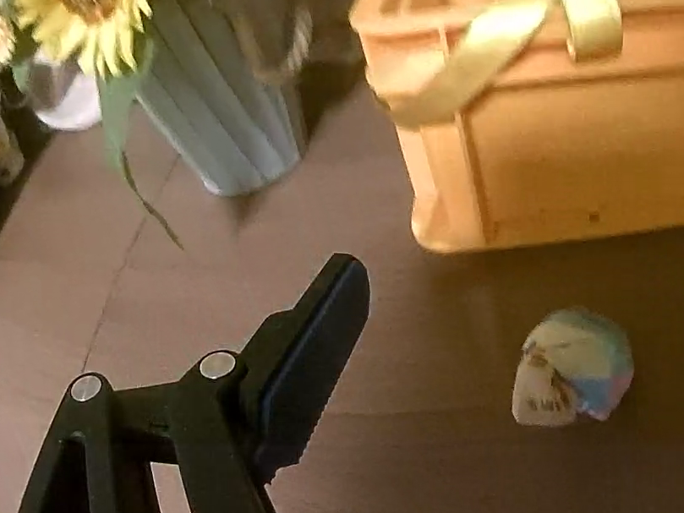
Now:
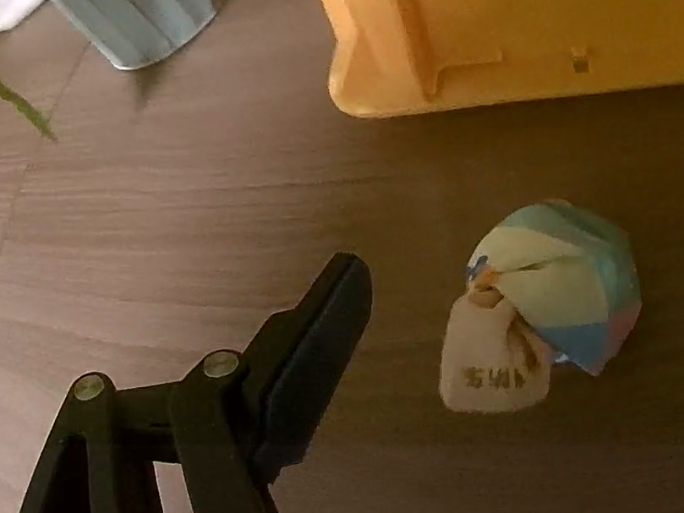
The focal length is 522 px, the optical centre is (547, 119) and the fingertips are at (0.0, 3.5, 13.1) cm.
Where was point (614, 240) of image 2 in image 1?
[616, 332]
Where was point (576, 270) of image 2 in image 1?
[591, 347]
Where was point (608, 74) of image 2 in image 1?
[614, 223]
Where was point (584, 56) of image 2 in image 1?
[597, 211]
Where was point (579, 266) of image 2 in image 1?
[593, 345]
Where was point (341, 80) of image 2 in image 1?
[423, 225]
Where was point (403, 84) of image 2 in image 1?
[470, 230]
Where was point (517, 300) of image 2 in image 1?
[555, 364]
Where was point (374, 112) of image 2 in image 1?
[447, 248]
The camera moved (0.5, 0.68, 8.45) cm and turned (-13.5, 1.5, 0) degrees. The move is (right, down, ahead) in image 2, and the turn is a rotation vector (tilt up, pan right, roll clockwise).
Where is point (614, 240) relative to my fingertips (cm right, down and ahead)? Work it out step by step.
Same point in image 1: (616, 332)
Lens distortion: too large to triangulate
Depth ≈ 13.2 cm
Right of the camera = (x − centre x) × depth / focal length = (614 − 547) × 13.2 / 522 = 1.7 cm
Down from the camera = (y − centre y) × depth / focal length = (240 − 119) × 13.2 / 522 = 3.1 cm
From the fingertips = (right, down, depth) − fingertips = (1.7, 3.1, 13.2) − (0.0, 3.5, 13.1) = (1.7, -0.4, 0.1) cm
Is that point where the fingertips would close? yes
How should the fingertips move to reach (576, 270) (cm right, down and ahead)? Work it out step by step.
Same point in image 1: (591, 347)
Lens distortion: too large to triangulate
Depth ≈ 11.9 cm
Right of the camera ≈ 0.7 cm
Down from the camera ≈ 3.6 cm
From the fingertips = (right, down, depth) − fingertips = (0.7, 3.6, 11.9) − (0.0, 3.5, 13.1) = (0.7, 0.1, -1.2) cm
Is that point where the fingertips would close? yes
